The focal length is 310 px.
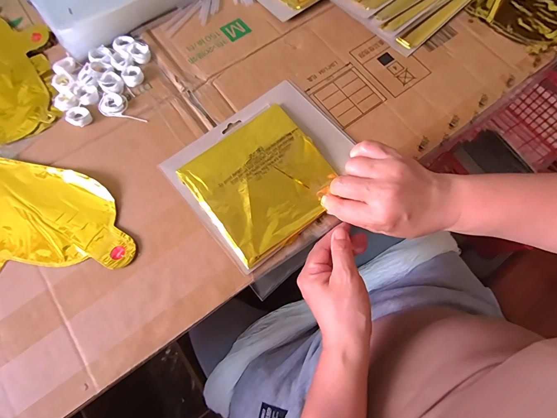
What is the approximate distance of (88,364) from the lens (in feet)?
0.994

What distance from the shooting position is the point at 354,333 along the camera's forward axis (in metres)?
0.283

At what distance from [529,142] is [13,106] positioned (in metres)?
1.088

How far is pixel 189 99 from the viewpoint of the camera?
15.65 inches

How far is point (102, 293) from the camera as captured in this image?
1.057 feet

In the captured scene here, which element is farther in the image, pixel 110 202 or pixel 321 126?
pixel 321 126

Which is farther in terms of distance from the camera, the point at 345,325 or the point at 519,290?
the point at 519,290

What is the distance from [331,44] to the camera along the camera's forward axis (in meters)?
0.422

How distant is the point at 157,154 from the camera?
0.368 m

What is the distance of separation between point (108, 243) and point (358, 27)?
0.419 meters

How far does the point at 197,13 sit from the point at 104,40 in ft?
0.437

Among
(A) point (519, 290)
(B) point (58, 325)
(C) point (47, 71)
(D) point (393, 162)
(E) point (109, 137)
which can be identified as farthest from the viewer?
(A) point (519, 290)

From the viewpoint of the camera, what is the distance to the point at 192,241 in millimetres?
336

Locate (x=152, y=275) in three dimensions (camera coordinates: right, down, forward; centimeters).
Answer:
(-13.1, 6.9, 32.4)

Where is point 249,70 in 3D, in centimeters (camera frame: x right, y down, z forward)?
(-3.8, -18.1, 40.7)

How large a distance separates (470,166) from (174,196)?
581 millimetres

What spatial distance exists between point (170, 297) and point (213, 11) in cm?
39.5

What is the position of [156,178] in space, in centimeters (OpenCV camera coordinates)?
(-14.0, -3.5, 35.6)

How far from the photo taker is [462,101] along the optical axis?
0.394 meters

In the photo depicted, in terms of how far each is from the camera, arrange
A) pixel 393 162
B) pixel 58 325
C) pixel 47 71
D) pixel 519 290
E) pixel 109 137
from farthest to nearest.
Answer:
pixel 519 290 → pixel 47 71 → pixel 109 137 → pixel 58 325 → pixel 393 162

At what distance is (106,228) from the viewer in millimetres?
340

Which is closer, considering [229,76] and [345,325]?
[345,325]

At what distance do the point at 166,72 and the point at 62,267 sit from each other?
0.270 m
